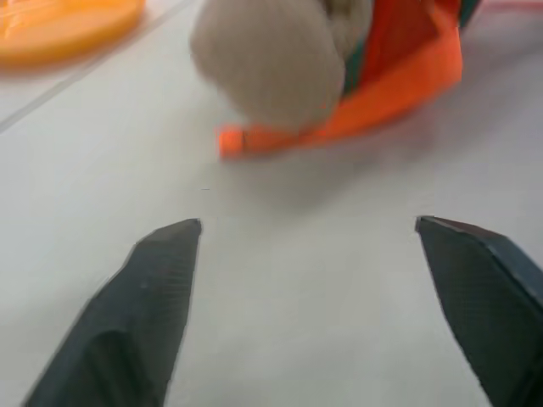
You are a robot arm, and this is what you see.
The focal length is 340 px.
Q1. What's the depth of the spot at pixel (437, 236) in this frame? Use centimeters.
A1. 9.0 centimeters

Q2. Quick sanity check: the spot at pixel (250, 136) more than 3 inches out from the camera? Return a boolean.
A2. true

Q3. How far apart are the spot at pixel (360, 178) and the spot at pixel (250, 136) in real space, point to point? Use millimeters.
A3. 61 millimeters

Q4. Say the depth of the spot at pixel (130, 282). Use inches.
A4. 2.5 inches

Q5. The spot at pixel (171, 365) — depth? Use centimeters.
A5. 7.4 centimeters

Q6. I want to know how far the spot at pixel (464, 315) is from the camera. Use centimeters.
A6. 7.5 centimeters

